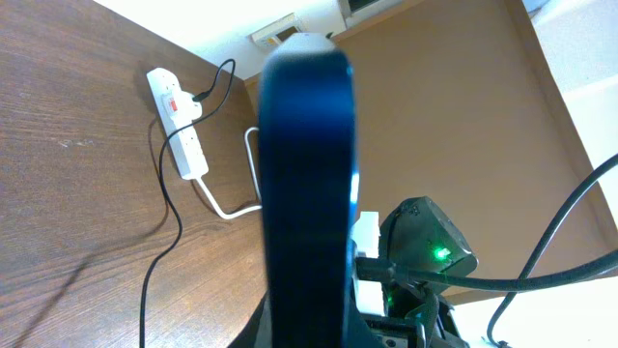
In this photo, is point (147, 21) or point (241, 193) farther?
point (241, 193)

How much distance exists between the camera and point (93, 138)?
408 millimetres

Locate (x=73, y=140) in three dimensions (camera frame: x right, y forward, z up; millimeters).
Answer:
(-290, 382, 42)

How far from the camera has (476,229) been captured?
2.717 ft

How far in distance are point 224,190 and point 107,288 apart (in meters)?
0.334

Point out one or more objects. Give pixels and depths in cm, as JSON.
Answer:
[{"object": "phone", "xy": [308, 174], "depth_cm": 5.3}]

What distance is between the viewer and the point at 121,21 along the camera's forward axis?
539 millimetres

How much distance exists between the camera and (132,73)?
523mm

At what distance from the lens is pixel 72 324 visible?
31.3cm

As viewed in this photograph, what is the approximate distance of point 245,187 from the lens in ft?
2.527

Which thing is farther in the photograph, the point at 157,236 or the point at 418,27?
the point at 418,27

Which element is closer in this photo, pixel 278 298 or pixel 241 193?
pixel 278 298

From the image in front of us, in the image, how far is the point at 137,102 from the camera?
0.511 m

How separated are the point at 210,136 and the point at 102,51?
0.257m

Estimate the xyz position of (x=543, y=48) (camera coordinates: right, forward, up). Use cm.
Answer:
(59.3, 78.7, 31.9)

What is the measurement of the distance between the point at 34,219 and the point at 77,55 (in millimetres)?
245

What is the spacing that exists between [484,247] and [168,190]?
30.57 inches

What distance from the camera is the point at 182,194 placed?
0.540m
